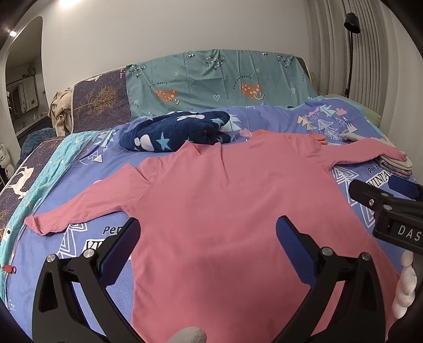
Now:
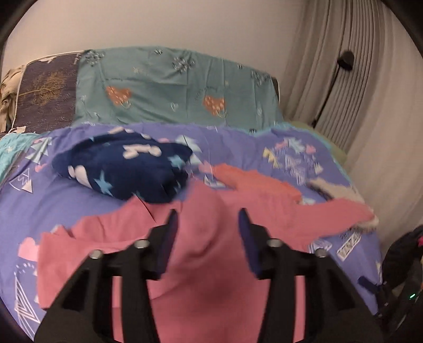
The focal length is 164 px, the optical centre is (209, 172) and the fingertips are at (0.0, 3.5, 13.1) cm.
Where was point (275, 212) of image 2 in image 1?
[298, 148]
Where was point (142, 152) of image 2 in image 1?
[190, 117]
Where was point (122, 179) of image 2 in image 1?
[176, 132]
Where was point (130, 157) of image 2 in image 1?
[181, 119]
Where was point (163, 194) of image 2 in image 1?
[206, 138]
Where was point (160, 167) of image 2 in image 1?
[203, 122]
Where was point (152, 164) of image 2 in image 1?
[198, 120]
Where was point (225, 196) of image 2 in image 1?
[255, 139]
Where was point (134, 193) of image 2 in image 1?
[186, 139]
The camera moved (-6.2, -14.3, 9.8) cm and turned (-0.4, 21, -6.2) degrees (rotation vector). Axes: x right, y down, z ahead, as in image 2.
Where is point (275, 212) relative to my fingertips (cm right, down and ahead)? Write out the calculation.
In image 1: (298, 148)
Lens distortion: too large to triangulate
Depth by eye: about 34.6 cm
Right of the camera: about 15.1 cm
Down from the camera: about 9.3 cm
From the fingertips = (right, down, depth) - fingertips = (15.1, 9.3, 34.6) - (0.0, 3.5, 13.1) = (15.1, 5.8, 21.5) cm
Is that point where the fingertips would close? no
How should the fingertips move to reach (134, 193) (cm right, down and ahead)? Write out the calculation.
In image 1: (186, 139)
Lens distortion: small
Without the rotation = (186, 139) rotated by (0.4, -21, 6.2) degrees = (123, 127)
Disparity in y = 127 - 193 = -66 px
Pixels from centre = 127 - 172 = -45 px
Depth = (focal length * move down - pixels from centre * move ahead) / disparity = (164 * (-14.3) - (-45) * 9.8) / (-66) = (-2345.2 - (-441)) / (-66) = -1904.2 / (-66) = 28.9 cm
Right of the camera: about -14.4 cm
Down from the camera: about 4.0 cm
From the fingertips = (right, down, depth) - fingertips = (-14.4, 4.0, 28.9) - (0.0, 3.5, 13.1) = (-14.4, 0.5, 15.8) cm
Is that point where the fingertips would close? no
